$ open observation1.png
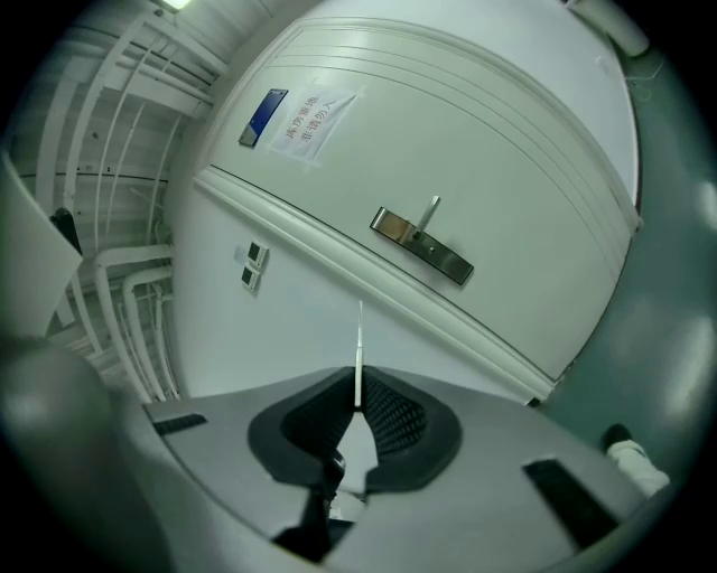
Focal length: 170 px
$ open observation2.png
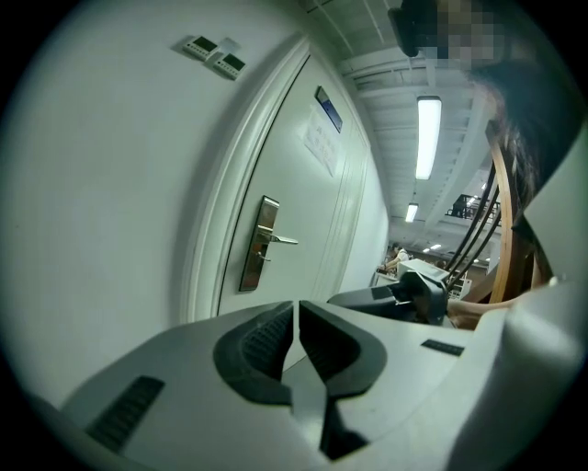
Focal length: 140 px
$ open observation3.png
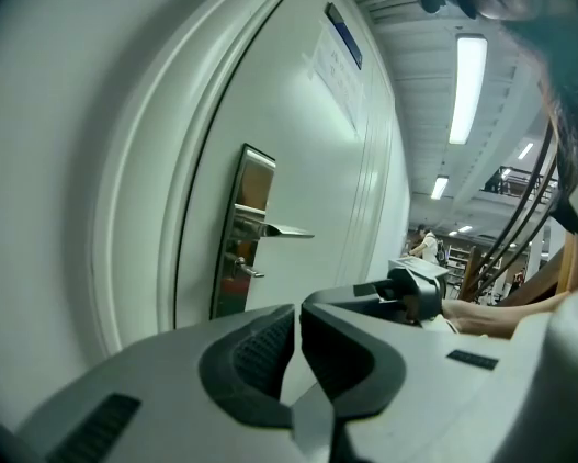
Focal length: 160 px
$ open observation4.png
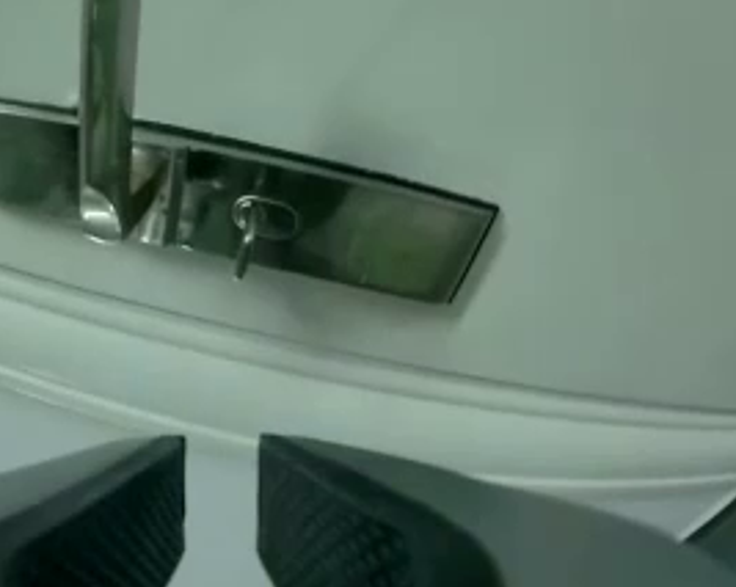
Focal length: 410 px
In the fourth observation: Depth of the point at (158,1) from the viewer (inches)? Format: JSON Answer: {"answer_in": 5.9}
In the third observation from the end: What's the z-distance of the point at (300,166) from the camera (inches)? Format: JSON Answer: {"answer_in": 20.9}
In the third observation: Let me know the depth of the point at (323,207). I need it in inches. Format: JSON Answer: {"answer_in": 17.8}
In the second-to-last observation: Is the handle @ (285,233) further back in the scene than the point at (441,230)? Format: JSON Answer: {"answer": false}
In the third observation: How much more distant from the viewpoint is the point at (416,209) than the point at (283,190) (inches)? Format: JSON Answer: {"answer_in": 119.5}
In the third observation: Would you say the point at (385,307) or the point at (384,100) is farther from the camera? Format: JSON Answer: {"answer": "point at (384,100)"}
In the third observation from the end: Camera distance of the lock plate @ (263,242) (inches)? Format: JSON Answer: {"answer_in": 17.9}
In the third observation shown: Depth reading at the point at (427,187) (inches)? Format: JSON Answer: {"answer_in": 115.9}
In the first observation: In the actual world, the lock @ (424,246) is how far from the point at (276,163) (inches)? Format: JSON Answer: {"answer_in": 22.8}
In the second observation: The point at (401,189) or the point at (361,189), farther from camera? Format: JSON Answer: {"answer": "point at (401,189)"}
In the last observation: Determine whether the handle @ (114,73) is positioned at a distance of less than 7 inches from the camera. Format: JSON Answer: {"answer": true}
